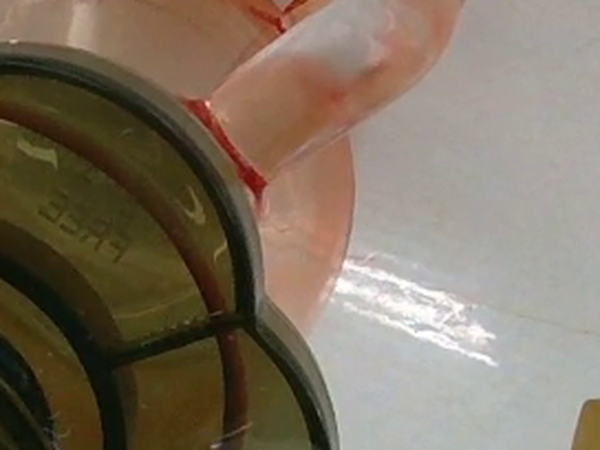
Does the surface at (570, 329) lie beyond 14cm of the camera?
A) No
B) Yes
B

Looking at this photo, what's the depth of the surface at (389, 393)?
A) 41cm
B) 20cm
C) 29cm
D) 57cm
B

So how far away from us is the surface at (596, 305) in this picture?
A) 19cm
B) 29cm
A

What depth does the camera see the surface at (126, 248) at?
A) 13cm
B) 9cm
B

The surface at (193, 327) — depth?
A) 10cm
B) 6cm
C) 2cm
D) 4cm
A

